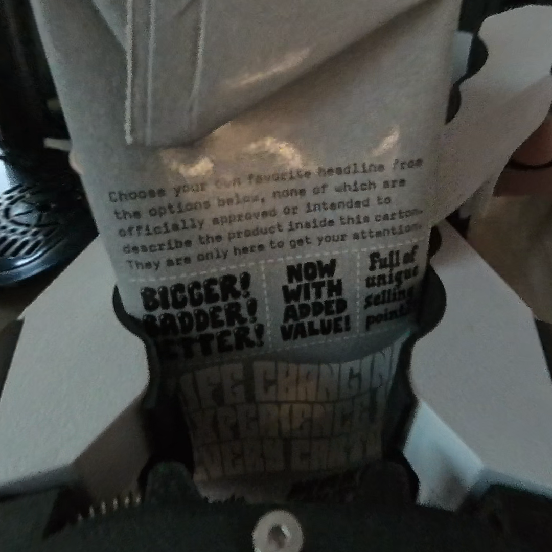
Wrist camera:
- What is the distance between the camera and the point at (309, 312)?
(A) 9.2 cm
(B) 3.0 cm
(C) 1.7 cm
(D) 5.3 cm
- (A) 9.2 cm
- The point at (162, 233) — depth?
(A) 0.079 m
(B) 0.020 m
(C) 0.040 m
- (A) 0.079 m
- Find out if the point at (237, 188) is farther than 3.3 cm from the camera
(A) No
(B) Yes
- (B) Yes
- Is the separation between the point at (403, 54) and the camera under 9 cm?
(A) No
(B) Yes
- (B) Yes
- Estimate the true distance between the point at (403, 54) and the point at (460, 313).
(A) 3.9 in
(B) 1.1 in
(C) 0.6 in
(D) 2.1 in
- (D) 2.1 in
